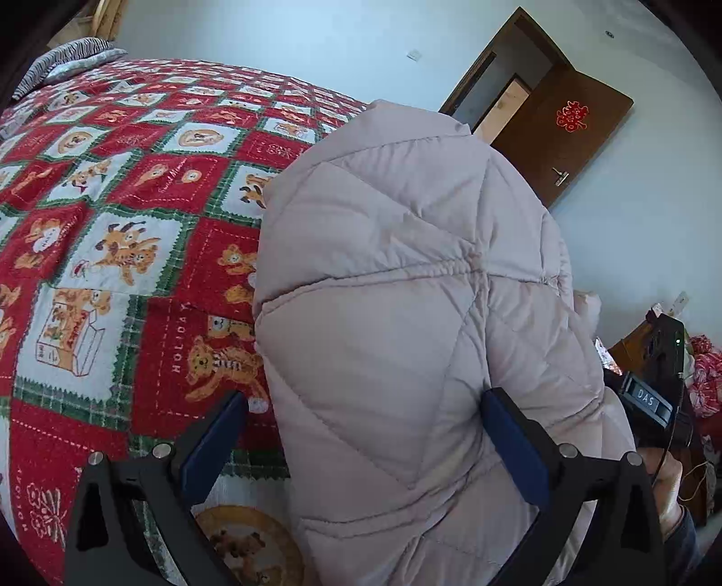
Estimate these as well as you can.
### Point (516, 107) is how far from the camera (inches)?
115.0 inches

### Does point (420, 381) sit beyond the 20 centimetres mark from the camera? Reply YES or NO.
NO

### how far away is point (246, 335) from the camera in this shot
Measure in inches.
5.4 inches

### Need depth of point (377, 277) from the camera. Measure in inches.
4.0 inches

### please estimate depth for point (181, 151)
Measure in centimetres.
20.1 centimetres

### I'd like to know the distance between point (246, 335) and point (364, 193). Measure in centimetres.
9.2 centimetres

